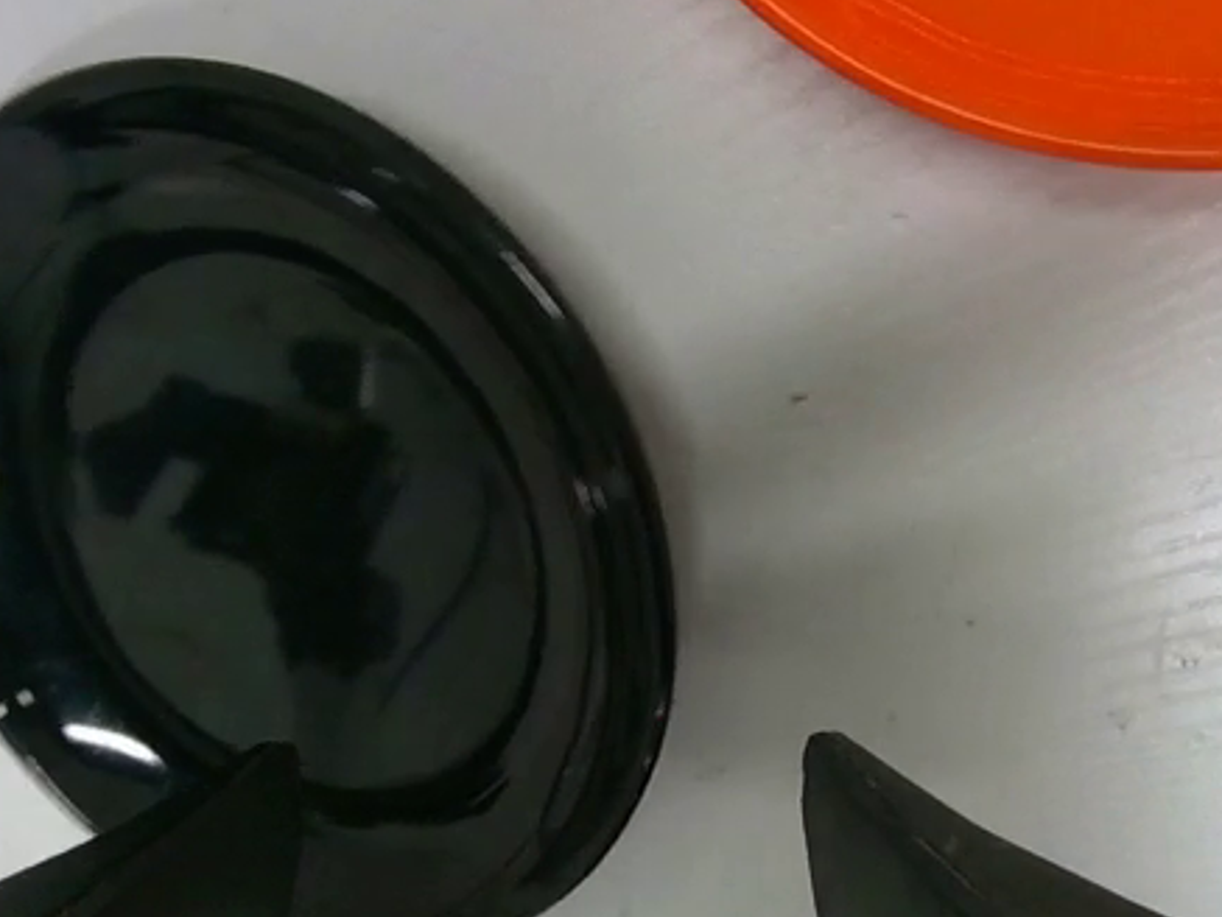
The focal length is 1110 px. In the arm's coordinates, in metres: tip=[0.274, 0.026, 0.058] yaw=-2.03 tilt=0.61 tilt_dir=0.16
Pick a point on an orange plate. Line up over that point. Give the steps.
Orange plate: pixel (1147, 51)
Where the gripper would land: (605, 698)
Gap right in the picture ≈ 0.062 m
Gap up in the picture ≈ 0.085 m
Picture right, in the arm's axes = (cos(yaw), sin(yaw)) = (cos(-2.03), sin(-2.03)) = (-0.443, -0.896)
Picture up, in the arm's axes = (-sin(yaw), cos(yaw)) = (0.896, -0.443)
Move = gap right * picture right + gap up * picture up = 0.062 * (-0.443, -0.896) + 0.085 * (0.896, -0.443) = (0.049, -0.093) m
New position = tip + move = (0.274, 0.026) + (0.049, -0.093) = (0.323, -0.067) m
Length of the move = sqrt(0.049^2 + (-0.093)^2) = 0.105 m
Lined up already (within 0.02 m)? 0.105 >= 0.02, so no
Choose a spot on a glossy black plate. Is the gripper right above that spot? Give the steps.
Glossy black plate: pixel (264, 454)
Where the gripper would land: (605, 698)
Gap right in the picture ≈ -0.061 m
Gap up in the picture ≈ 0.032 m
Picture right, in the arm's axes = (cos(yaw), sin(yaw)) = (cos(-2.03), sin(-2.03)) = (-0.443, -0.896)
Picture up, in the arm's axes = (-sin(yaw), cos(yaw)) = (0.896, -0.443)
Move = gap right * picture right + gap up * picture up = -0.061 * (-0.443, -0.896) + 0.032 * (0.896, -0.443) = (0.056, 0.040) m
New position = tip + move = (0.274, 0.026) + (0.056, 0.040) = (0.330, 0.066) m
Length of the move = sqrt(0.056^2 + 0.040^2) = 0.069 m
Lined up (within 0.02 m)? 0.069 >= 0.02, so no
